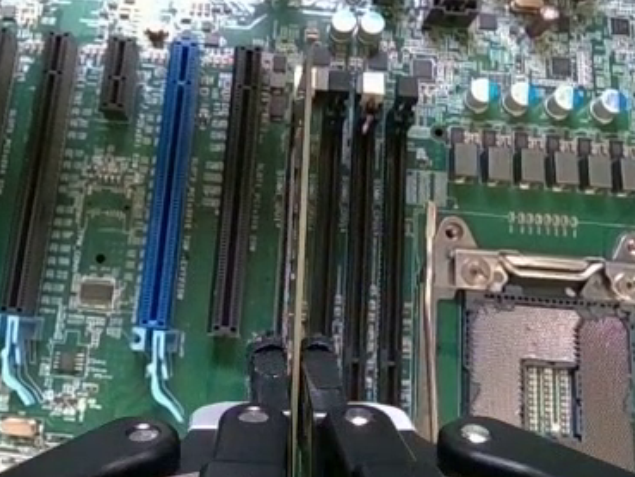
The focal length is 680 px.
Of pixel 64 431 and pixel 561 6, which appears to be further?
pixel 561 6

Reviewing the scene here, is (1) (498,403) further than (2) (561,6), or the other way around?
(2) (561,6)

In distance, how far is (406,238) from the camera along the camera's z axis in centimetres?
21.2

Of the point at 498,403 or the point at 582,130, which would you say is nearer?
the point at 498,403

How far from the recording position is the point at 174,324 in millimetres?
202

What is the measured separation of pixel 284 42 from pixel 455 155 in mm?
66

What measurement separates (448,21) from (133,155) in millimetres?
112

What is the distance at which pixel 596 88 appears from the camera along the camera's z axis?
0.229 metres

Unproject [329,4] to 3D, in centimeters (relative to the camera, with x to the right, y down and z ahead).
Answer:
(0.4, -7.9, 22.5)

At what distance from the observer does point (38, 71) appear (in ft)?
0.687

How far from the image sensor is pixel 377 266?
209 mm

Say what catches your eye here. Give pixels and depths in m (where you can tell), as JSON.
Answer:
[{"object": "ram", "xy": [302, 207]}, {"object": "CPU socket", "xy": [542, 362], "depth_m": 0.210}]

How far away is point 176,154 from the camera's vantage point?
20.3cm

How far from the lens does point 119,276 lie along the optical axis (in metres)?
0.202

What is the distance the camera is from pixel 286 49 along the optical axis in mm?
220

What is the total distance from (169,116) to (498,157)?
0.335 ft

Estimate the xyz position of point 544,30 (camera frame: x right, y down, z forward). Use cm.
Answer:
(7.4, -6.9, 22.6)

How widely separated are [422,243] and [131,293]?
3.52 inches
